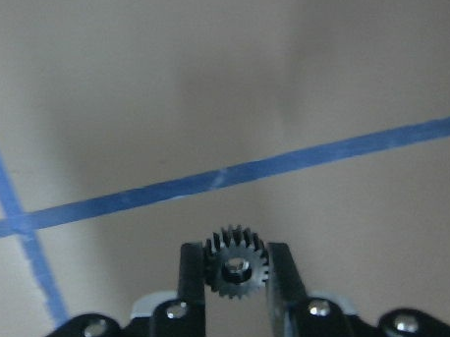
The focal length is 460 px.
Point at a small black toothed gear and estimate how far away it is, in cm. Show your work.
Pixel: (237, 255)
Edge pixels: (235, 227), (235, 296)
Span in the image = 296 - 227 = 69 px
Physical span ≈ 2.3 cm
Distance = focal length * physical span / span in the image = 460 * 2.3 / 69 = 15.3 cm
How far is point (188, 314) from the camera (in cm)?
11.5
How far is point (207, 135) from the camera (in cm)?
21.6
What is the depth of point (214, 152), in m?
0.22
